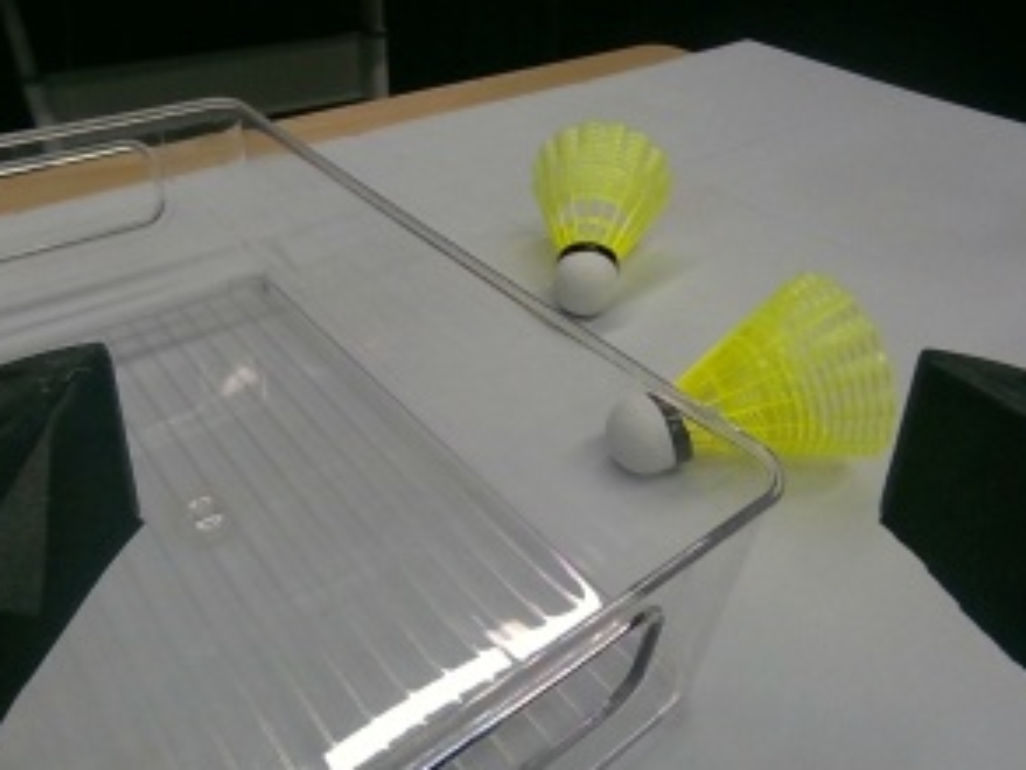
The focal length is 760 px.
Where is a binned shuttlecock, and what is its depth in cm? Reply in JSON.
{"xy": [604, 180], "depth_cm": 32.1}
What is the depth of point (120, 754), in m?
0.17
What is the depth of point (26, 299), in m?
0.28
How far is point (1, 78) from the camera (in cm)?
135.1
